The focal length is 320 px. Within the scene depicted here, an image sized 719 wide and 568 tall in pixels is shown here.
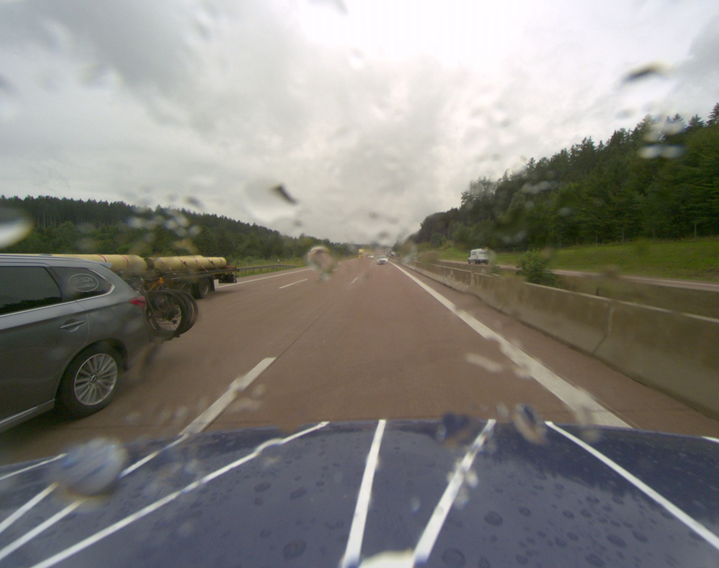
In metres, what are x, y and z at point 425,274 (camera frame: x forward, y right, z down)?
(22.18, 4.66, -0.72)

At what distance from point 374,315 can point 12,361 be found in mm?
6724

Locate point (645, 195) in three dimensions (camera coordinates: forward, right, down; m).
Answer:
(35.14, 33.87, -10.40)

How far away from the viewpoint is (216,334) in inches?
302

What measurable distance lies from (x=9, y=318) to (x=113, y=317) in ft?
3.18

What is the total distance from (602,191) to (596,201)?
244cm

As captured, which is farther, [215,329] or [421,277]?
[421,277]

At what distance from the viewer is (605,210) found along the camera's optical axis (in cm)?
4611

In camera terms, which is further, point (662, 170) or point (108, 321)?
point (662, 170)

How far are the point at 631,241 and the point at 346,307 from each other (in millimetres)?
45899

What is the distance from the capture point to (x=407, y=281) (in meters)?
18.3

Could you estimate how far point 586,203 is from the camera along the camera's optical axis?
49773mm

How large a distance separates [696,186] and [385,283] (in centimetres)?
3658

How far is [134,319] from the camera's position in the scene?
4.22 metres

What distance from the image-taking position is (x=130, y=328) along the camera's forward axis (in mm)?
4136

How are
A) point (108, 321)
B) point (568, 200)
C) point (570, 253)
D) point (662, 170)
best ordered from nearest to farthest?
point (108, 321) → point (662, 170) → point (570, 253) → point (568, 200)

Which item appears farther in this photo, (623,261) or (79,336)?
(623,261)

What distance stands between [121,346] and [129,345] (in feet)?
0.40

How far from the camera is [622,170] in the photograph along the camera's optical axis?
44611 mm

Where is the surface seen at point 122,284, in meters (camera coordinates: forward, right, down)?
(4.26, -2.90, -0.01)

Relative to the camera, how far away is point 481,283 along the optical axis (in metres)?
9.86

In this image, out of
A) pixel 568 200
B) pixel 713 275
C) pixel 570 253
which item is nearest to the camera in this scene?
pixel 713 275

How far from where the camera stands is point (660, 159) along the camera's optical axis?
128 ft
